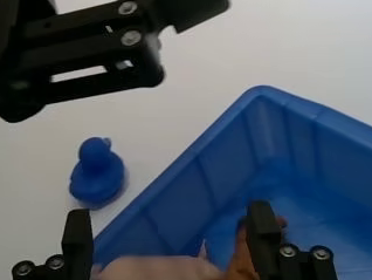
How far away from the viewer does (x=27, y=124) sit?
0.483m

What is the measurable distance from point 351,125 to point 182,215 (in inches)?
4.86

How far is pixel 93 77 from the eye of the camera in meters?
0.127

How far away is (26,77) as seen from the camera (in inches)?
4.98

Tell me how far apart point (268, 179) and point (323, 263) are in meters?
0.203

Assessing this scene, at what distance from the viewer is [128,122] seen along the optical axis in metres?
0.455

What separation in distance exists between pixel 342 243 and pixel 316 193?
39 millimetres

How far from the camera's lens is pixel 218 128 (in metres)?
0.312

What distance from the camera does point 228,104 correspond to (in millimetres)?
434

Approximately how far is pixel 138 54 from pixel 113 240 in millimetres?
185

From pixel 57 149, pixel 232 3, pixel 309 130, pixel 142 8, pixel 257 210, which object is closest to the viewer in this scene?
pixel 142 8

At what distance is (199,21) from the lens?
0.427 ft

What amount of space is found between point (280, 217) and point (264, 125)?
0.214ft

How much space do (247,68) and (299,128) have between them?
152mm

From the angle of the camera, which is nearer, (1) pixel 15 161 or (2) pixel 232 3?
(1) pixel 15 161

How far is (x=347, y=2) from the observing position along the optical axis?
46.7 centimetres

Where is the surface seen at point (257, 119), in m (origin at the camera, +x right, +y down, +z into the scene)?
(0.051, -0.015, 0.333)

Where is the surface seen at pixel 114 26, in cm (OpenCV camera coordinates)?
(-2.0, -3.1, 12.4)

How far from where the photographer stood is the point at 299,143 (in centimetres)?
32.9

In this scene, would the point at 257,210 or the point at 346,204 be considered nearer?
the point at 257,210

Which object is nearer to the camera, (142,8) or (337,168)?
(142,8)

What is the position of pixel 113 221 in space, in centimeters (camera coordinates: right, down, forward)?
(-4.5, 5.0, 28.5)

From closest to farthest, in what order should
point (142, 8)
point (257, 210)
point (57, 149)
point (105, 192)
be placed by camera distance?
point (142, 8)
point (257, 210)
point (105, 192)
point (57, 149)
